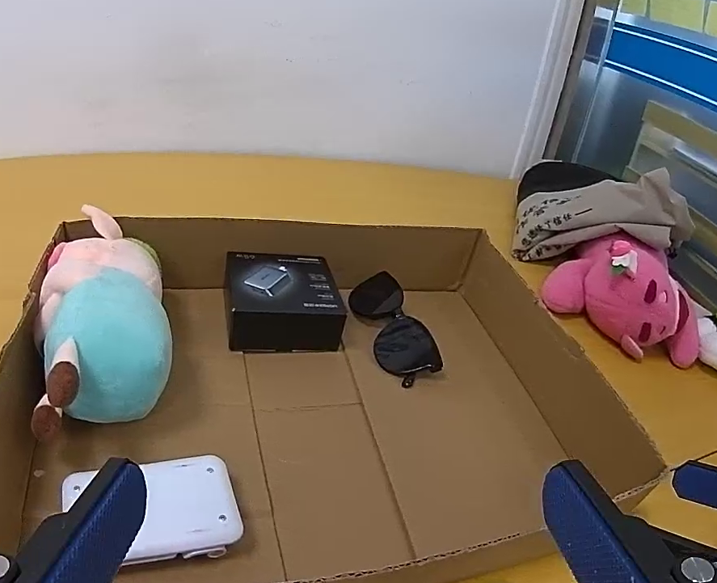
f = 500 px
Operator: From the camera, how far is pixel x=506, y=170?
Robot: 111.8 cm
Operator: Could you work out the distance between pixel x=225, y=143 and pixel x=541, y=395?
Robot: 73.7 cm
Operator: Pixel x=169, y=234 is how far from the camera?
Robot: 45.2 cm
